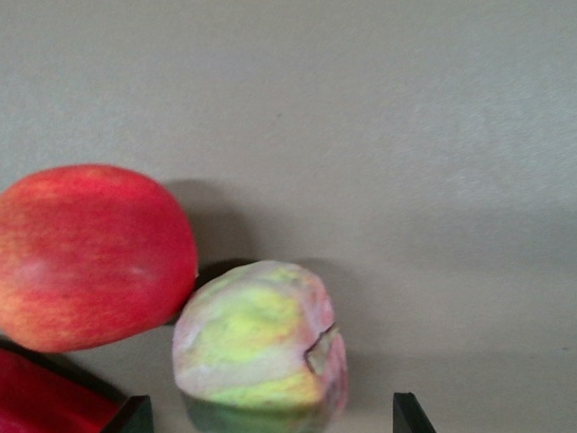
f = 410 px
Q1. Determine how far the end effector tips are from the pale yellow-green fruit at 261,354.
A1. 4 cm

